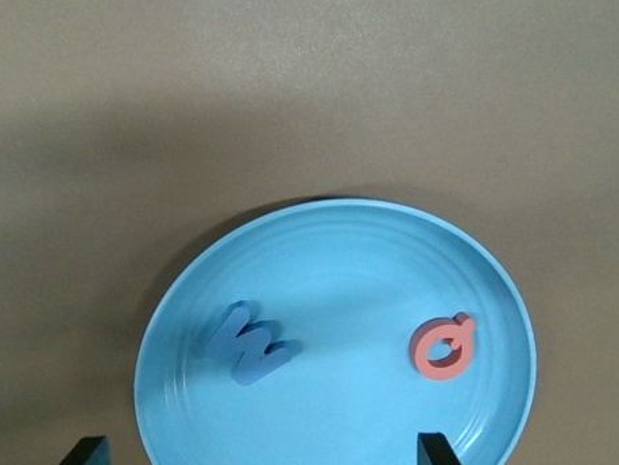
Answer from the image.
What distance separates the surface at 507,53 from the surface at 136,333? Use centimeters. About 22.3 centimeters
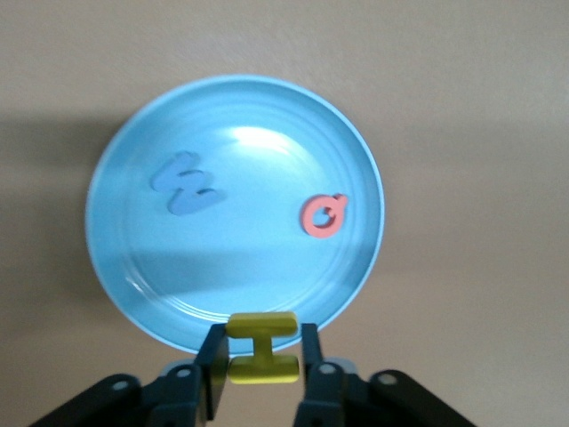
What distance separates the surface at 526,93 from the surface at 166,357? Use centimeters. About 36.0 centimeters
